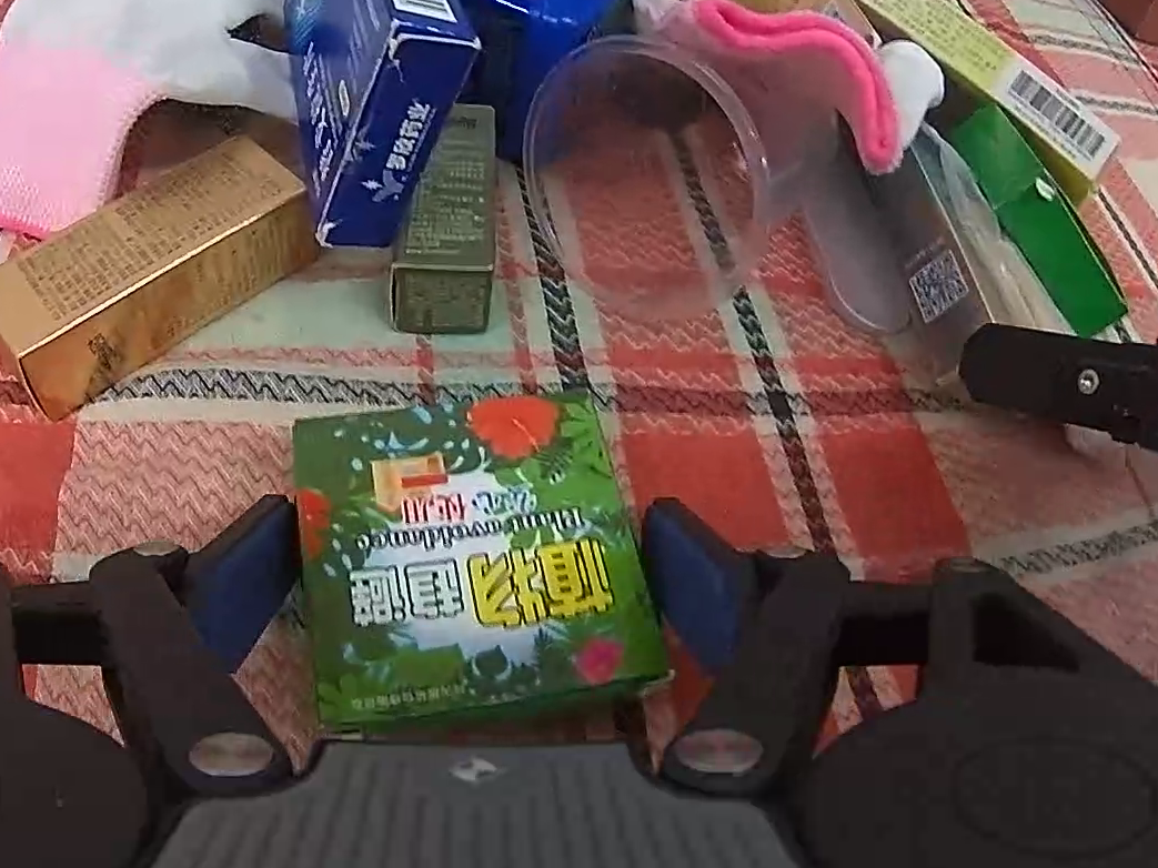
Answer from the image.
If this photo were flipped left to right, which half would the glove located at x=117, y=61 appear in, right or left?
right

Which direction of camera yaw, right or left, would take the carton small boxes located at x=372, y=50 farther from the middle of the image?
right

Which half of the photo, left or right, would you crop off to keep the part of the carton small boxes located at x=372, y=50?
right

